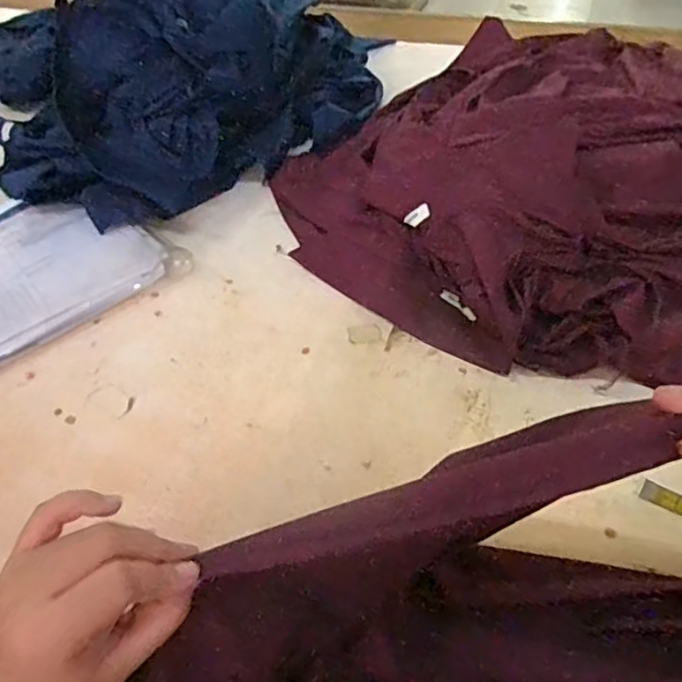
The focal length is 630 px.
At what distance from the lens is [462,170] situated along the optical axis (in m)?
0.668

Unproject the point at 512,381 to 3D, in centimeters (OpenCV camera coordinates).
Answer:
(15.0, 3.6, 56.2)

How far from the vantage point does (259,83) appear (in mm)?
801

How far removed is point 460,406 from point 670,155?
356 mm

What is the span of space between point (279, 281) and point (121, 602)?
0.468 metres

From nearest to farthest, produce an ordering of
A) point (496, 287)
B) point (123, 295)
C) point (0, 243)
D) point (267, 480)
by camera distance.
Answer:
point (267, 480), point (496, 287), point (123, 295), point (0, 243)

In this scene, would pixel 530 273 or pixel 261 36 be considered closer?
pixel 530 273

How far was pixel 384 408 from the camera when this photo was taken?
549 mm

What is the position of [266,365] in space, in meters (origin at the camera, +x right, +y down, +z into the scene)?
(-0.070, 0.024, 0.591)

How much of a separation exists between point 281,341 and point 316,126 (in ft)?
1.255

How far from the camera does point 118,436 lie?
0.538m

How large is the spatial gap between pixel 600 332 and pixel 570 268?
0.071 metres

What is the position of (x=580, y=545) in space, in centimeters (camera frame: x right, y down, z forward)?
(17.0, 14.6, 45.1)

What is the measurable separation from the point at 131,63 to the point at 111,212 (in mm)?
183

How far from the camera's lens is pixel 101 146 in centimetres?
75.8

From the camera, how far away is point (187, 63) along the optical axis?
762 mm

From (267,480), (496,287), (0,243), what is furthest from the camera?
(0,243)

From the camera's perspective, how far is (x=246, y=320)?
2.104 feet

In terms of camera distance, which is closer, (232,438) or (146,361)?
(232,438)

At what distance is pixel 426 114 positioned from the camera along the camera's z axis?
32.63 inches

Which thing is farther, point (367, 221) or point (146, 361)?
point (367, 221)

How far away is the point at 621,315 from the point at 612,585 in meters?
0.240

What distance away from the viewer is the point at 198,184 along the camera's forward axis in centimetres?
76.7
